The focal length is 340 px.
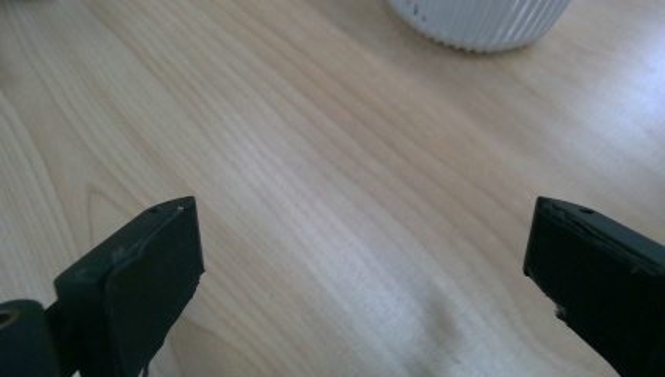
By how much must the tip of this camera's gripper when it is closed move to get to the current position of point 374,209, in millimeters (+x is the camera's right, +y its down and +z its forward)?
(10, 3, 39)

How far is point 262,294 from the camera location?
132 millimetres

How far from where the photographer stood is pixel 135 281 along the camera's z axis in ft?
0.209

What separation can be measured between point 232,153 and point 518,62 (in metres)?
0.174

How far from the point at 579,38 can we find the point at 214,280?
0.842ft

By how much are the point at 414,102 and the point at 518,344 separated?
0.122 metres

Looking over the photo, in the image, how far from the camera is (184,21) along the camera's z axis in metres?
0.217

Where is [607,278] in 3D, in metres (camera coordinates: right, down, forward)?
(0.056, 0.018, 0.068)

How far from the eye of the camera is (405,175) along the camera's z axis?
16.0 cm

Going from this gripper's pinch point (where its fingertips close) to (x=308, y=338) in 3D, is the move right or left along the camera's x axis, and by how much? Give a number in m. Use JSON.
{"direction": "left", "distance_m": 0.018}

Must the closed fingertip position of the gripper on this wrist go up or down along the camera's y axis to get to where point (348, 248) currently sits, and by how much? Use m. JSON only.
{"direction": "down", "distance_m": 0.019}

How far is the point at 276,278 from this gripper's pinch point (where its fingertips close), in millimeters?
48

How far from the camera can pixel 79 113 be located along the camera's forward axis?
17.7 centimetres

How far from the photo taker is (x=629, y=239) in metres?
0.069

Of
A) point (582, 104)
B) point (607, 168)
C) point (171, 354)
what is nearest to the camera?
point (171, 354)

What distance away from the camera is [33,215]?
0.484 feet

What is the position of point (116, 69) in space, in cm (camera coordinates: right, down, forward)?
(-12.3, -6.8, 19.4)

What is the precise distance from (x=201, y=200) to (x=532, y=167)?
15.7cm

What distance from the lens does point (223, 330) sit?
0.412ft

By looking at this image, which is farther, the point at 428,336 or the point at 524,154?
the point at 524,154

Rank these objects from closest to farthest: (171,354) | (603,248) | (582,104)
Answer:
(603,248) < (171,354) < (582,104)

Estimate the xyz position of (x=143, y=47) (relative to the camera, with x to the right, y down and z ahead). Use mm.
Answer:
(-113, -84, 204)

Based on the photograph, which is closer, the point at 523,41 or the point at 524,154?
the point at 524,154

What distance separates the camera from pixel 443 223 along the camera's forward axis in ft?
0.488

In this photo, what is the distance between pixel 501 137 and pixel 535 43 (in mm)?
86

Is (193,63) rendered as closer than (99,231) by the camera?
No
